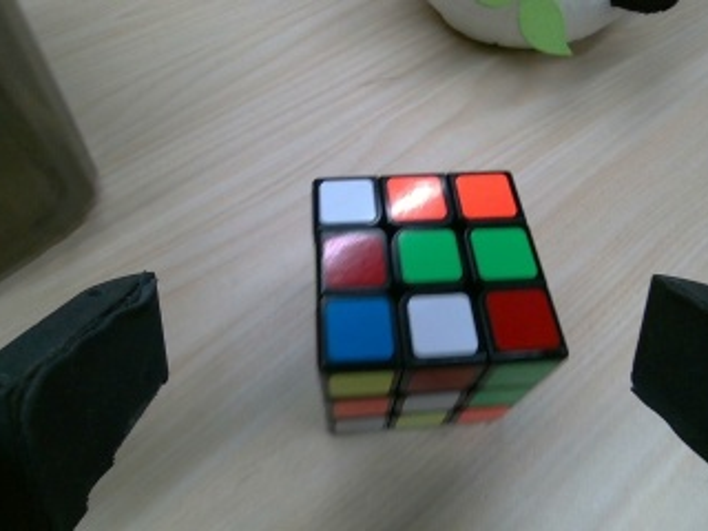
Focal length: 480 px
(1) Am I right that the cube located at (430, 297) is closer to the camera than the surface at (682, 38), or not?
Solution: yep
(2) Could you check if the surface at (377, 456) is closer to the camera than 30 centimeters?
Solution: yep
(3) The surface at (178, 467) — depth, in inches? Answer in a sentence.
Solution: In this image, the depth of the surface at (178, 467) is roughly 5.8 inches.
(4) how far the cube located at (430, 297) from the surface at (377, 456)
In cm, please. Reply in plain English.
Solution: Straight-line distance, the cube located at (430, 297) to the surface at (377, 456): 6.4 centimeters.
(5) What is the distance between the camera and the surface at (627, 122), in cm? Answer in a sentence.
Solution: The surface at (627, 122) sits 23.1 centimeters from the camera.
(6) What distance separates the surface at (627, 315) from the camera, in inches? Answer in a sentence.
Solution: From where the picture was taken, the surface at (627, 315) is about 6.9 inches away.
